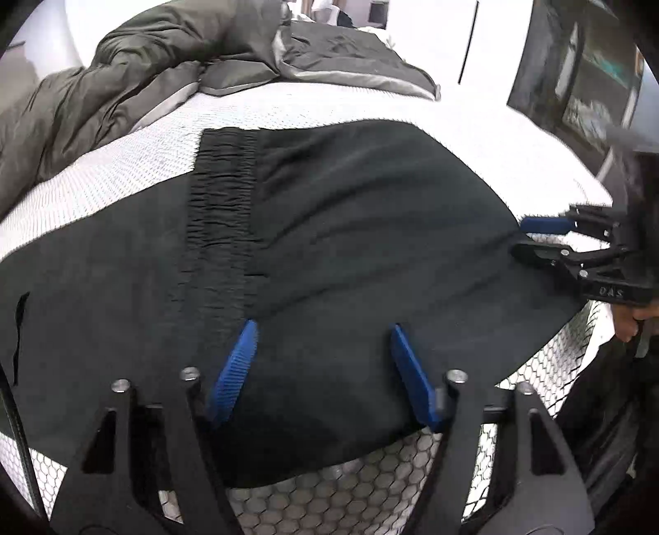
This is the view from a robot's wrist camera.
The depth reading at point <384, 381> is 11.5 cm.
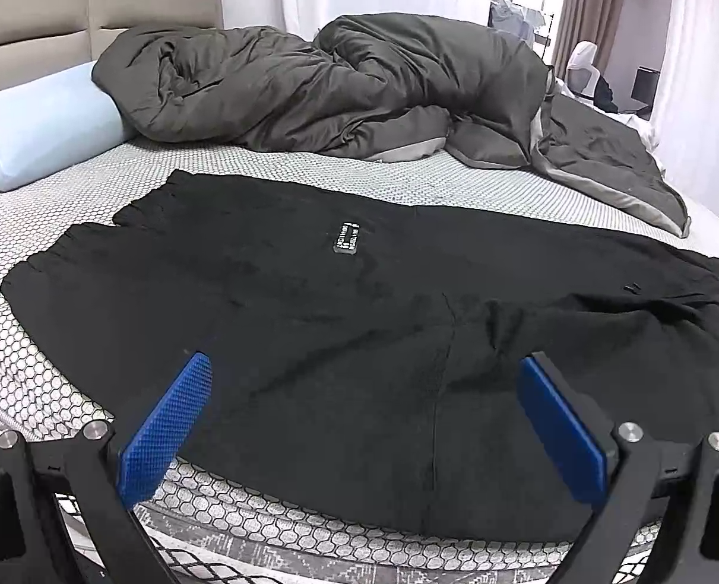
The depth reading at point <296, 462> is 17.8 cm.
